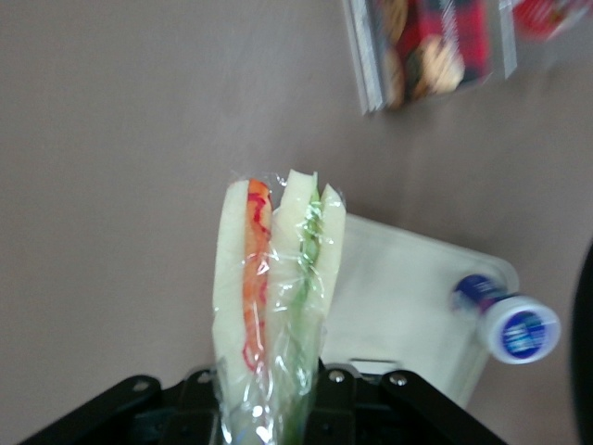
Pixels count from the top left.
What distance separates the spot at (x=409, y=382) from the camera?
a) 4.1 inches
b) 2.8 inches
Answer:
a
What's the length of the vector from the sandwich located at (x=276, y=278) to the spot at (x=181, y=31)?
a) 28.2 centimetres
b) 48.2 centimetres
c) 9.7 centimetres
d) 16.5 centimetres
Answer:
a
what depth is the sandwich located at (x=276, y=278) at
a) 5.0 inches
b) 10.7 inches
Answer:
a
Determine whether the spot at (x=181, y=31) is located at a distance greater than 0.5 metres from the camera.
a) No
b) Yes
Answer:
a
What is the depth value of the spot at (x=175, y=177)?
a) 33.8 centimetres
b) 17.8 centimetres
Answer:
a
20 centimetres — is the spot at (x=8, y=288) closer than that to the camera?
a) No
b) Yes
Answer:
a
